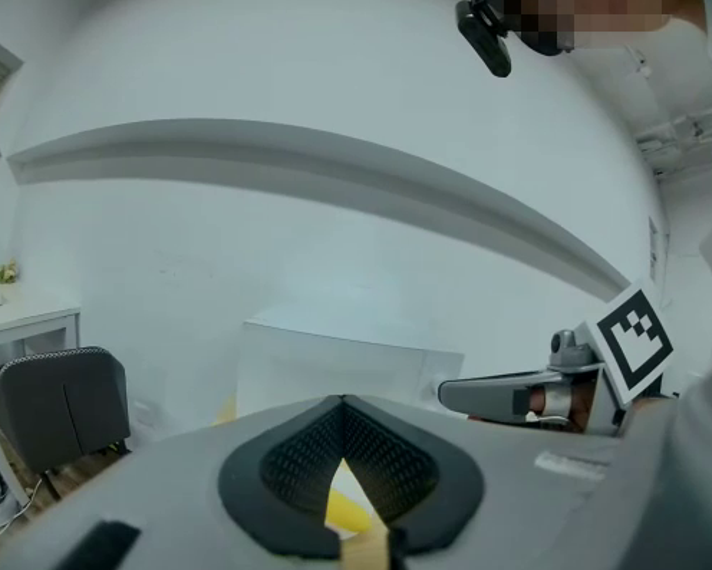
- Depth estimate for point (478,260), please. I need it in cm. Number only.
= 78.1
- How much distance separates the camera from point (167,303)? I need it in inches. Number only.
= 23.7
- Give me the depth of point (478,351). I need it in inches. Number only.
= 31.8
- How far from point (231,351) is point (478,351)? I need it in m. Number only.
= 0.939
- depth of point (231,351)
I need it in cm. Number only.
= 65.1
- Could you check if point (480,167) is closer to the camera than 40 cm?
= no
